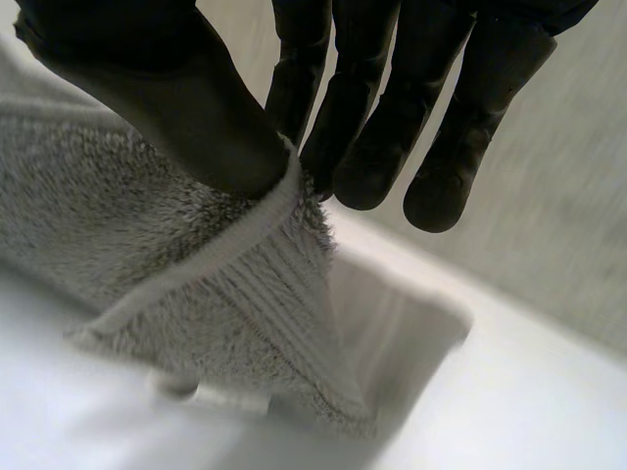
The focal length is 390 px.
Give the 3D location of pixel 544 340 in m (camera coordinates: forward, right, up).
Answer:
(0.461, 0.282, -0.131)

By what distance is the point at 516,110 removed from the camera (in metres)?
0.536

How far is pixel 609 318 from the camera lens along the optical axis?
525mm

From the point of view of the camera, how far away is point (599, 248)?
20.41 inches

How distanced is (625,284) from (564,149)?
0.198 metres

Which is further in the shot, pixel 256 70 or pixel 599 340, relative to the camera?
pixel 256 70

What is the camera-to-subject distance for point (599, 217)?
513 millimetres

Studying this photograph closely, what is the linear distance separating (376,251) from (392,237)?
0.087 metres

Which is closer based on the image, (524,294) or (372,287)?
(372,287)

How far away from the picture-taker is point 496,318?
46.8 cm

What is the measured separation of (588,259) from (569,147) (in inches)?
6.16

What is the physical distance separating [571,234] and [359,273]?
32.4 cm

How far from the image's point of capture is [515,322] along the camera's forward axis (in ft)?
1.568

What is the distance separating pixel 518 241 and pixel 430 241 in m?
0.126

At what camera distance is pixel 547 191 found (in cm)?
53.5

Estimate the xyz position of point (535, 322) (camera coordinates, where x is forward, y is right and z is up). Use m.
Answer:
(0.501, 0.295, -0.119)

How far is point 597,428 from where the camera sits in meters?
0.326

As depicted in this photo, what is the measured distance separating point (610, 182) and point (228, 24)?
67.5 cm

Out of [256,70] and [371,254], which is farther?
[256,70]

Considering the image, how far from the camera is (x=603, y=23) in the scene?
480mm

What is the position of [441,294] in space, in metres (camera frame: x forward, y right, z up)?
(0.475, 0.162, -0.077)
